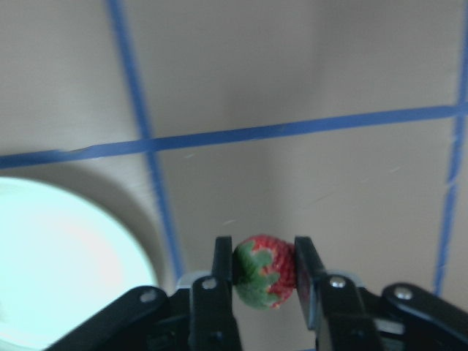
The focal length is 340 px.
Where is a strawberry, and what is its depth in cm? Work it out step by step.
Location: (264, 257)
Endpoints: (263, 234), (266, 308)
Size in pixels = √((266 − 263)² + (308 − 234)²) = 74 px
Actual size ≈ 3.1 cm
Distance from the camera = focal length × actual size ÷ size in pixels = 340 × 3.1 ÷ 74 = 14.2 cm
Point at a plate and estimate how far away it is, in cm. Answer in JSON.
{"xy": [70, 259], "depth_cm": 27.1}
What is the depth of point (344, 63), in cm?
23.8
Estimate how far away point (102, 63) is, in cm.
22.6
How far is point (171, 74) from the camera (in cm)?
23.2
